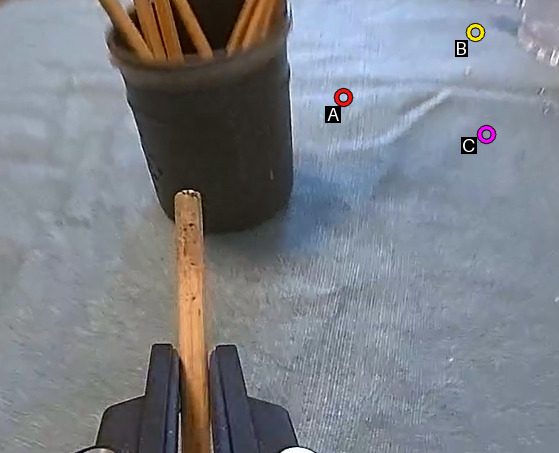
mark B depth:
39.9 centimeters
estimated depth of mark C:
30.2 centimeters
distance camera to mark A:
33.5 centimeters
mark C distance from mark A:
9.7 centimeters
